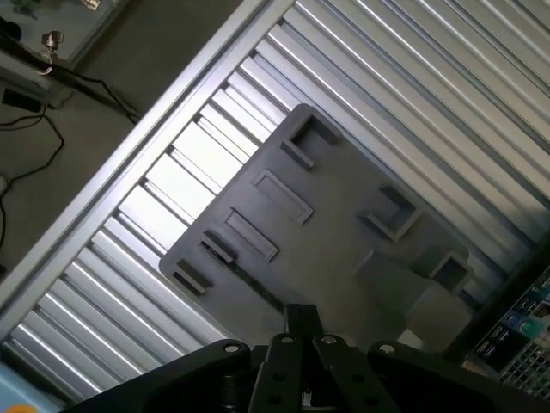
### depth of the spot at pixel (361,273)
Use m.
0.303

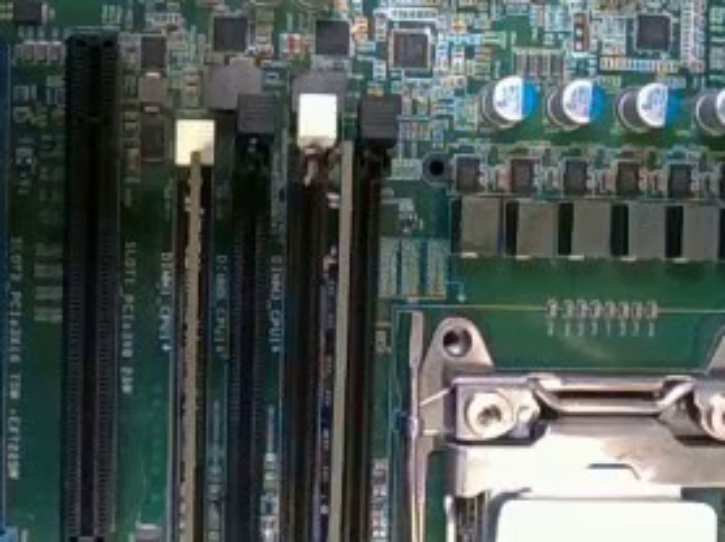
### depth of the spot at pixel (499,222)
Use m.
0.191

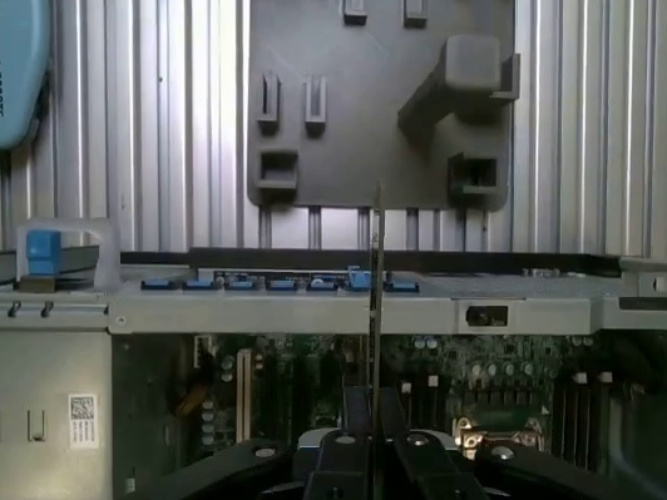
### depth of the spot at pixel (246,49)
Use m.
0.386

